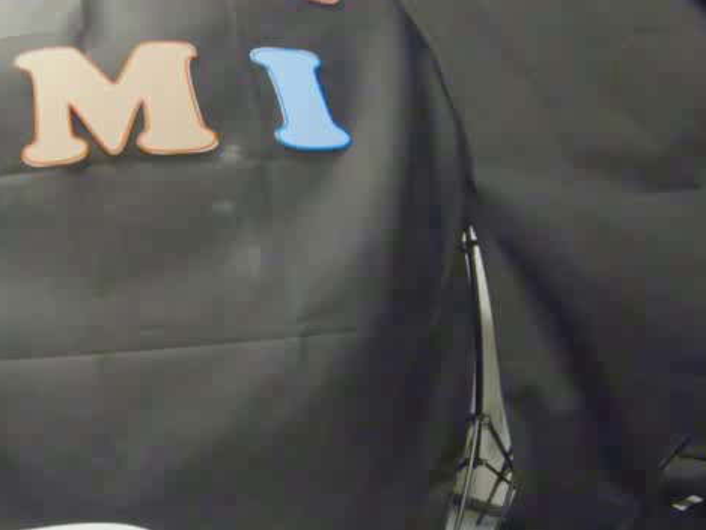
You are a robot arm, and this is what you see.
Q: distance from camera to the spot at pixel (414, 508)?
A: 39.8 inches
Q: depth of the light stand at (479, 422)
A: 44.1 inches
Q: I'd like the distance from the camera to the spot at pixel (12, 374).
A: 26.4 inches
